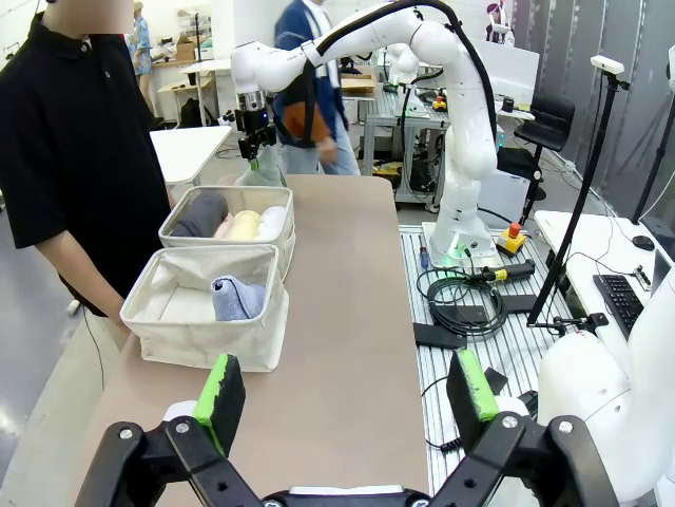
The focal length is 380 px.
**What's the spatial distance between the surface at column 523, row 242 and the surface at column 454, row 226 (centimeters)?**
28.2 centimeters.

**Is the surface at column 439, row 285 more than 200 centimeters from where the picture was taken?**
No.

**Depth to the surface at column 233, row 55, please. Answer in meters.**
0.851 meters.

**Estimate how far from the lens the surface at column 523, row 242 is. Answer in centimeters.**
116.8 centimeters.

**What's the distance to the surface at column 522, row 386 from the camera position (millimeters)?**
800 millimeters.

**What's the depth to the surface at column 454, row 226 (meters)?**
1.102 meters.

